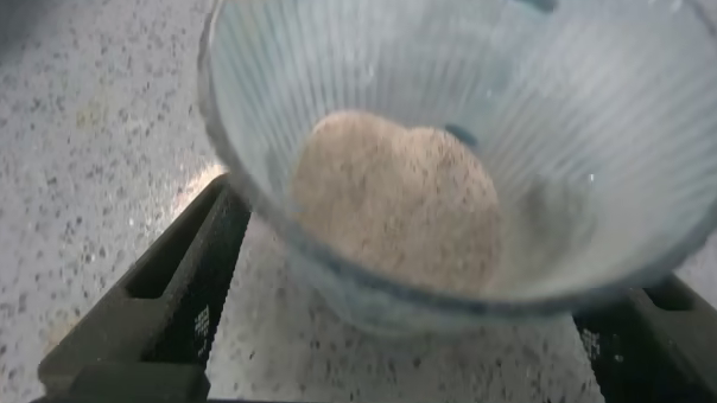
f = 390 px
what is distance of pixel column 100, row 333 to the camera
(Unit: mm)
about 67 mm

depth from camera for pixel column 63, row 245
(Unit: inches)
about 6.0 in

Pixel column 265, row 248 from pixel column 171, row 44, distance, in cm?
about 12.4 cm

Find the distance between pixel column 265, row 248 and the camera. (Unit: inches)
about 6.1 in

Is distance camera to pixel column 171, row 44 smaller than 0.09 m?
no

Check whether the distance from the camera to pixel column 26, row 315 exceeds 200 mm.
no

